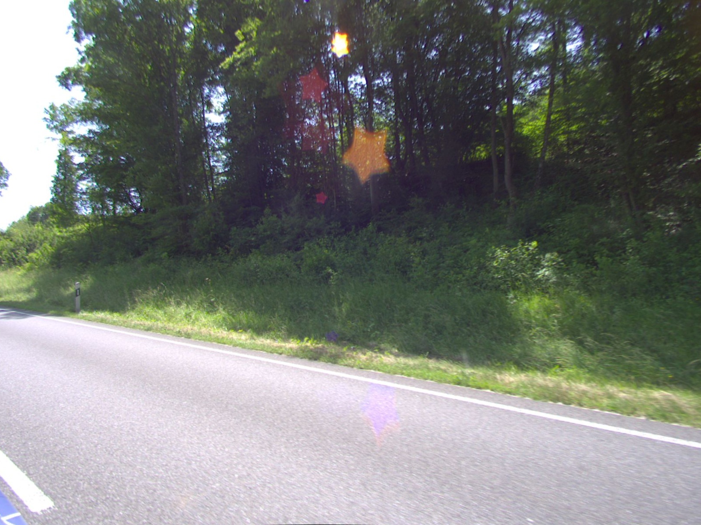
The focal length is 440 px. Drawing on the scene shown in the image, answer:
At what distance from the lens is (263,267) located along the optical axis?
54.5 feet

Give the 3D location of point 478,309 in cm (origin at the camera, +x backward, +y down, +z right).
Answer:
(-1014, 103, 288)

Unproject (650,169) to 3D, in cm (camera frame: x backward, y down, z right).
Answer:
(-1301, -258, 851)

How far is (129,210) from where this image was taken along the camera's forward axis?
4391 centimetres

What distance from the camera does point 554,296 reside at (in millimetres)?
10140

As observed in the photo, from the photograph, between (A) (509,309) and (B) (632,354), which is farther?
(A) (509,309)

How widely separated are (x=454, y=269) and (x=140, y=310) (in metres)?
10.7

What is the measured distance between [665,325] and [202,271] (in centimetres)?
1846

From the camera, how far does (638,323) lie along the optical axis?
329 inches

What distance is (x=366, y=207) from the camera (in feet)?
72.8

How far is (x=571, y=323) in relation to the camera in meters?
8.81

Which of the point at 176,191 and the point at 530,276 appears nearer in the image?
the point at 530,276

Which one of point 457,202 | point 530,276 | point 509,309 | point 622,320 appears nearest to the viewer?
point 622,320

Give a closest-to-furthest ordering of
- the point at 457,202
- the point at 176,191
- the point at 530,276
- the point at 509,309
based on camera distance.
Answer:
the point at 509,309 → the point at 530,276 → the point at 457,202 → the point at 176,191

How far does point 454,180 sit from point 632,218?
1112 centimetres

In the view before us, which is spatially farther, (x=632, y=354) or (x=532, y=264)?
(x=532, y=264)

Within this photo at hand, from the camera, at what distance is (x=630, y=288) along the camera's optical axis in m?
9.59

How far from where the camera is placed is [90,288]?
23176mm

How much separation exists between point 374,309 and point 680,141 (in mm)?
9888

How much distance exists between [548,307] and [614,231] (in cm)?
601

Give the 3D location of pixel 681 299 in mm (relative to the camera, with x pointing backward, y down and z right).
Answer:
(-8864, 685, 6351)

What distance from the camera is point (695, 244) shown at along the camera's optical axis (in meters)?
10.5

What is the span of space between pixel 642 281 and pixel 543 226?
5844 mm
